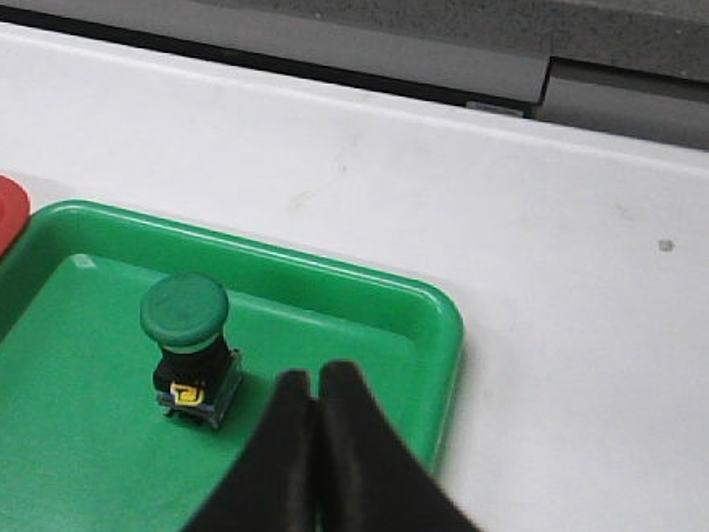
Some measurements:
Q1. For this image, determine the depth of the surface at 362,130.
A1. 53.0 centimeters

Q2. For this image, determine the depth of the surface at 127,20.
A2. 59.0 centimeters

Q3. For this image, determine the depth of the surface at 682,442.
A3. 38.7 centimeters

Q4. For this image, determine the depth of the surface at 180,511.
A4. 35.8 centimeters

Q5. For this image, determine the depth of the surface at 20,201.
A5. 44.0 centimeters

